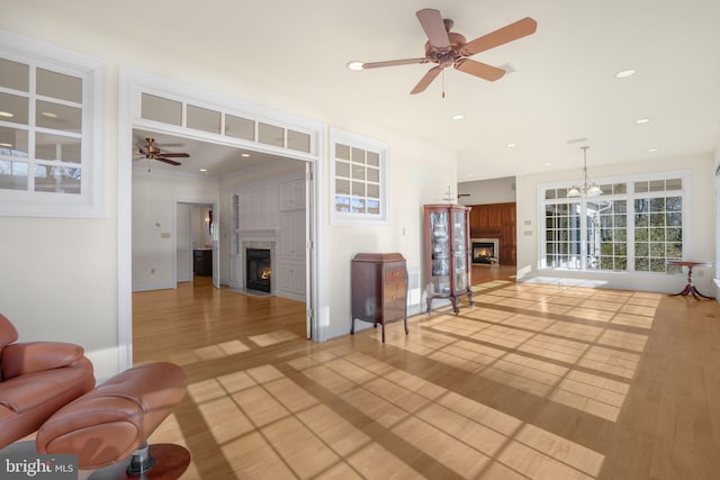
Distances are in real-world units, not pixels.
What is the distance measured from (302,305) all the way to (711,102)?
6234 millimetres

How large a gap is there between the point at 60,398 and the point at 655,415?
3.51 meters

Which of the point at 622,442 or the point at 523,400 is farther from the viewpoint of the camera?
the point at 523,400

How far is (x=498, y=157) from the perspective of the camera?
281 inches

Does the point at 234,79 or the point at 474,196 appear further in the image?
the point at 474,196

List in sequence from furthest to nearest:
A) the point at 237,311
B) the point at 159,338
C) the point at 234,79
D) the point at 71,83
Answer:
1. the point at 237,311
2. the point at 159,338
3. the point at 234,79
4. the point at 71,83

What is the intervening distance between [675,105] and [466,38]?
3.32 meters

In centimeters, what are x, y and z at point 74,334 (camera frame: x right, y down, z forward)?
(-202, 67, 248)

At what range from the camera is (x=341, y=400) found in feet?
8.48

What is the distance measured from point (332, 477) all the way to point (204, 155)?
6.23 m

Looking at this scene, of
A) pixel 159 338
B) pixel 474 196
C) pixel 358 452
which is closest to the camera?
pixel 358 452

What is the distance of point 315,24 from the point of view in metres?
2.57

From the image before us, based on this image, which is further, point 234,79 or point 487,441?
point 234,79

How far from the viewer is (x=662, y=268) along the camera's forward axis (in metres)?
7.26

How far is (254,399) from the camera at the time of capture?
260 cm

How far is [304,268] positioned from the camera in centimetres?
645

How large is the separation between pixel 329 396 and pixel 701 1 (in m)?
3.74

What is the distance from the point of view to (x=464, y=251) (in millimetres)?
5648

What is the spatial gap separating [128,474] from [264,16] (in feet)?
9.48

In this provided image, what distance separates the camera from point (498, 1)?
2.33 metres

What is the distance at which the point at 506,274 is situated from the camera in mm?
10508

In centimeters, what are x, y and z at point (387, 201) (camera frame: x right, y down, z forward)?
(39, -54, 495)

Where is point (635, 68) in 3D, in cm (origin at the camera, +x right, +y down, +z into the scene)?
(256, -160, 326)
